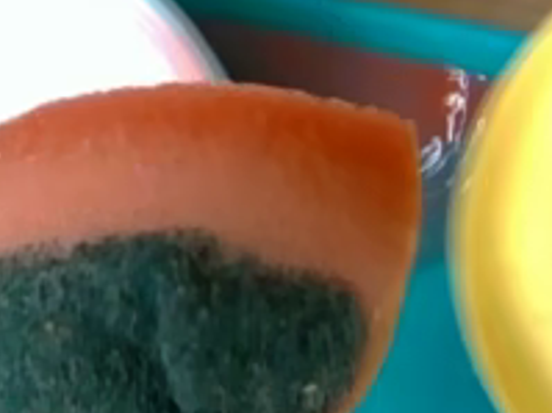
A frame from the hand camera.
What's the z-distance of point column 503, row 173 from the camera?
A) 52.3 cm B) 28.5 cm
B) 28.5 cm

Check whether the distance from the camera to point column 384, row 81 is below 60 cm.
A) Yes B) No
A) Yes

Depth to point column 128, row 336, please.
A) 7.5 cm B) 3.5 cm C) 1.6 cm
A) 7.5 cm

Distance from camera to point column 528, row 328: does it exceed 50 cm?
A) Yes B) No
B) No

What's the depth of point column 212, row 397 in this frame?
A) 20.0 cm B) 12.3 cm C) 7.5 cm D) 4.6 cm
C) 7.5 cm

Does the camera see point column 492, row 397 from a shorter distance than point column 23, row 259?
A) Yes B) No
B) No

